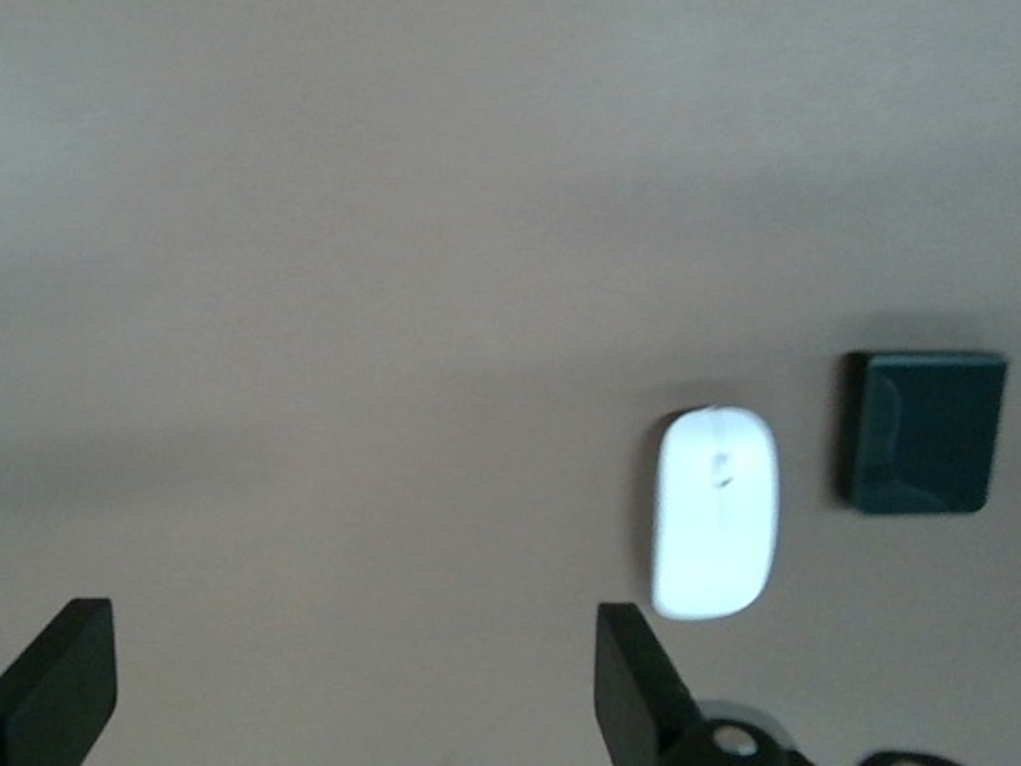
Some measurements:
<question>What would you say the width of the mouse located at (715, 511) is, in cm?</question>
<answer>6.2 cm</answer>
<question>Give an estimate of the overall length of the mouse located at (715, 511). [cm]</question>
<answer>11.0 cm</answer>
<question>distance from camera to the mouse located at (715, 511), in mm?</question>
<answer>403 mm</answer>
